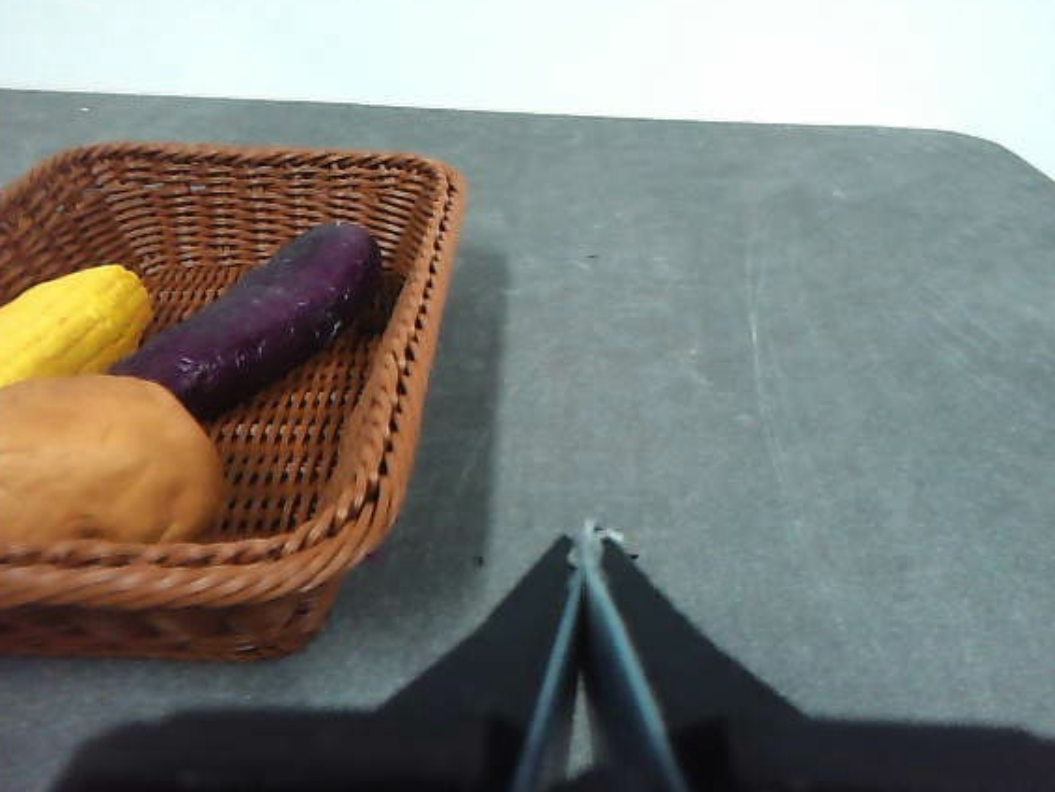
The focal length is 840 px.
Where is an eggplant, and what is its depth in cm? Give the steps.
Position in the image: (286, 309)
Edges: (229, 288), (287, 371)
Apparent size = sqrt((287 - 229)**2 + (371 - 288)**2) = 101 px
Actual size ~ 4.1 cm
Depth = focal length * actual size / apparent size = 840 * 4.1 / 101 = 34.1 cm
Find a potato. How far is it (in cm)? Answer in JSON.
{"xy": [96, 456], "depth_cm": 21.8}
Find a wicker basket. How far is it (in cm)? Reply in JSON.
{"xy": [320, 449], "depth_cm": 31.7}
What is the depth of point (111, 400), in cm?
23.0
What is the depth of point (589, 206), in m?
0.552
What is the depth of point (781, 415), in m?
0.373
